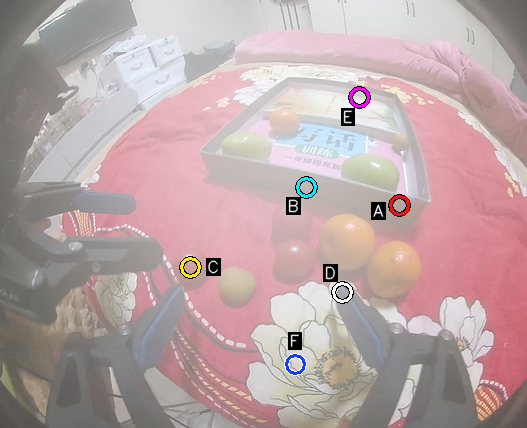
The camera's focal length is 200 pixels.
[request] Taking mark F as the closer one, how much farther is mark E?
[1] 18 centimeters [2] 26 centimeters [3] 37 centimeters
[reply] 1
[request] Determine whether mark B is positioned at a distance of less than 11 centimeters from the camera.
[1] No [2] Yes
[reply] 1
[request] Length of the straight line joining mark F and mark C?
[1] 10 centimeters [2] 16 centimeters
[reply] 1
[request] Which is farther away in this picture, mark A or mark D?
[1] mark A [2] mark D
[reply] 1
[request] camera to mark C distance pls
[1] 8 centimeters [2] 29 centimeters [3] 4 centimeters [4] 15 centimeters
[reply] 4
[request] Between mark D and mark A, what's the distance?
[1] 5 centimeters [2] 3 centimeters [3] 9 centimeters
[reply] 3
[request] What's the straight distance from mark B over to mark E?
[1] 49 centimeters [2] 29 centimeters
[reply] 2
